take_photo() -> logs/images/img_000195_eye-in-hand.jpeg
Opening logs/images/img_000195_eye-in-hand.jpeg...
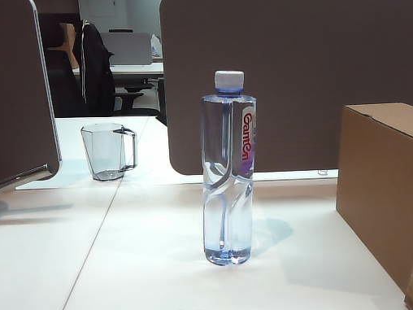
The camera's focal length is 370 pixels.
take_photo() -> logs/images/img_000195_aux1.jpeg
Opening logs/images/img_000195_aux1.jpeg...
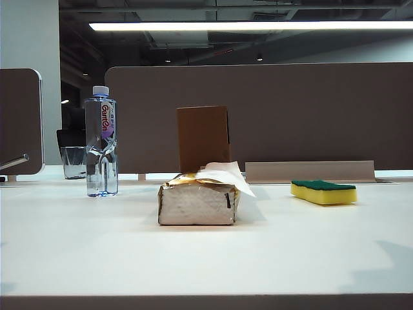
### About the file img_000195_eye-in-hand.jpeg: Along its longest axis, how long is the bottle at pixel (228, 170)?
0.234 m

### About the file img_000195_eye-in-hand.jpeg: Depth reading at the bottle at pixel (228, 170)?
0.422 m

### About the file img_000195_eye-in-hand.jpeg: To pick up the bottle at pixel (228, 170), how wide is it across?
0.058 m

